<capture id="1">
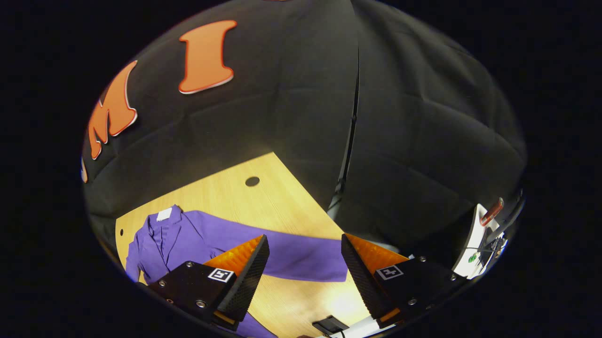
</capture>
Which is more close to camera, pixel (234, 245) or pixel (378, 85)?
pixel (234, 245)
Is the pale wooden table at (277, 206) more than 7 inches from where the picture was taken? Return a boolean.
True
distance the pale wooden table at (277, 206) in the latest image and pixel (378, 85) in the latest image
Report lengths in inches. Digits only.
24.7
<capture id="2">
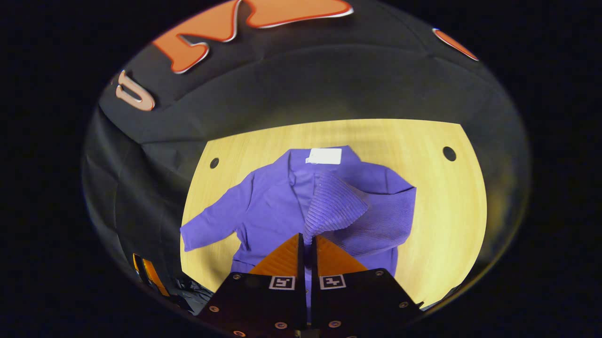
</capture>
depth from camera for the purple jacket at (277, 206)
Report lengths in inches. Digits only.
15.1
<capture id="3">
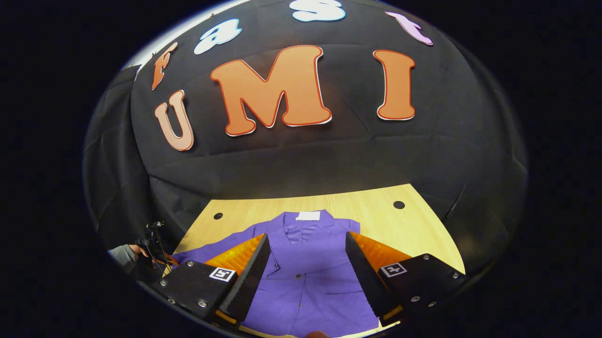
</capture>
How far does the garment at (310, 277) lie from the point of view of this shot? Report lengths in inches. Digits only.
13.0
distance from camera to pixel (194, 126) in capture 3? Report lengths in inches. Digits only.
18.1
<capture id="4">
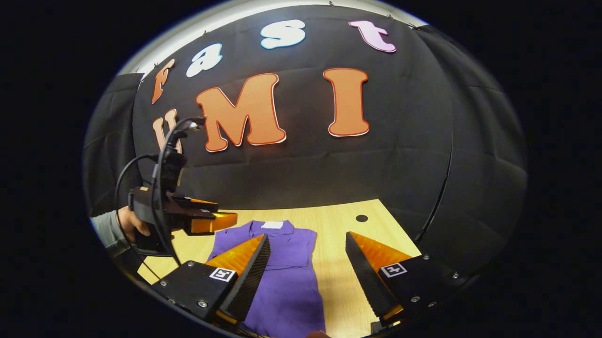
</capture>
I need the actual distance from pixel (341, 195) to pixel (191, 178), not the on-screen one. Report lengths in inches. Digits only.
30.9
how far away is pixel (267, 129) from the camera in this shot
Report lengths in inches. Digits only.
20.4
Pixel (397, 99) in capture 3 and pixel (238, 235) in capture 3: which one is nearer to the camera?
pixel (397, 99) in capture 3
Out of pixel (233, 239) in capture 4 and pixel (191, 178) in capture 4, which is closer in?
pixel (233, 239) in capture 4
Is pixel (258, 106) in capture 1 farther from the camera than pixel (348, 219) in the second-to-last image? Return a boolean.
False
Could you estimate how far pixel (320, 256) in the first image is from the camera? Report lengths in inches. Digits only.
11.4
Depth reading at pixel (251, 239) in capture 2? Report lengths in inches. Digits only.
14.1
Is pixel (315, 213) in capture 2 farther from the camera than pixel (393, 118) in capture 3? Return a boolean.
False
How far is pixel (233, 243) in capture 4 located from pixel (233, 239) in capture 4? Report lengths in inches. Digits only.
1.2
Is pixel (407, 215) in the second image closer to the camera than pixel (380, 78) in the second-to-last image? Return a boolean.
True
